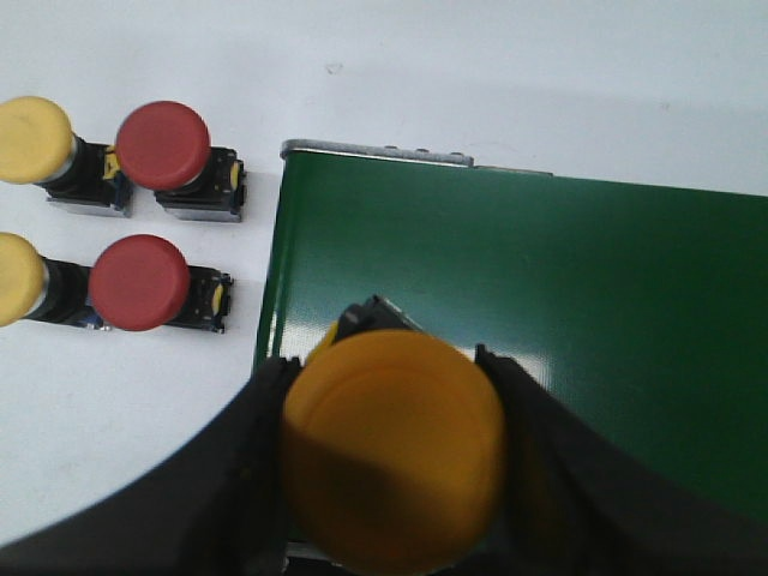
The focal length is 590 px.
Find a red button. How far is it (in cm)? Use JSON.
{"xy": [139, 276], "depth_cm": 23.0}
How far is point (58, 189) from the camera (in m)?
0.269
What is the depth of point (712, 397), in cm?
22.5
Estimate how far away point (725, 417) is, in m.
0.223
